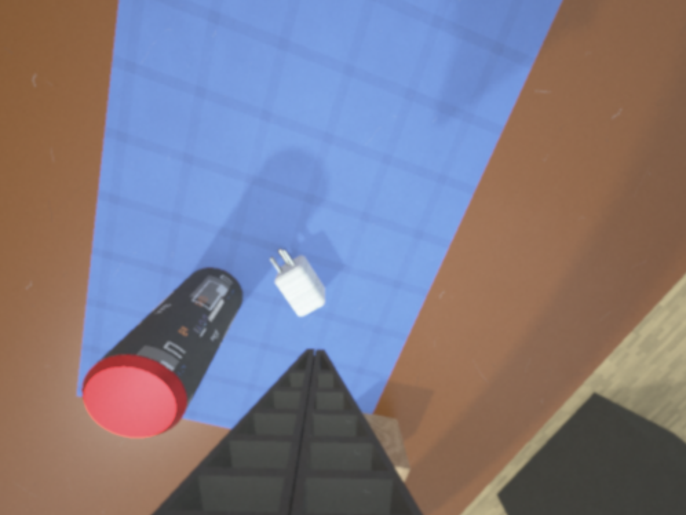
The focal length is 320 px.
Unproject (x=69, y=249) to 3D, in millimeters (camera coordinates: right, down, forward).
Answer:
(-234, -7, 270)

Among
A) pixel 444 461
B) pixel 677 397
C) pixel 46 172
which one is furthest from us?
pixel 677 397

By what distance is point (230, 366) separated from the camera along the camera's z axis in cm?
31.6

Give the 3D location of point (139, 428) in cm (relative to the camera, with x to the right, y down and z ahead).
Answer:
(-10.8, 9.1, 16.8)

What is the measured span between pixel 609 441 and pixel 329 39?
1.792m

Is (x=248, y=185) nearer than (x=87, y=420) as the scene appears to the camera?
Yes

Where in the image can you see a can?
[163,357]

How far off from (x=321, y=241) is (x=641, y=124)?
280mm

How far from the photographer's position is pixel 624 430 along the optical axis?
50.76 inches

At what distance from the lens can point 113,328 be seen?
295mm

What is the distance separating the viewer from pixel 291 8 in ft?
0.734

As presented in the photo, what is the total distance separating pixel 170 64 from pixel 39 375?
0.317 m

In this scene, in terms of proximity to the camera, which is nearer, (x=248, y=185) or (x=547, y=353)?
(x=248, y=185)

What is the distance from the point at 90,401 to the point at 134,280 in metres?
0.143

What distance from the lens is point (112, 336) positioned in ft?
0.977

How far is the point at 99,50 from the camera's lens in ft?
0.738

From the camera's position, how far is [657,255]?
0.994 ft

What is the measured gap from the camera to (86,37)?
22.2cm

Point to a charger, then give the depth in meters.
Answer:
(299, 284), 0.256 meters
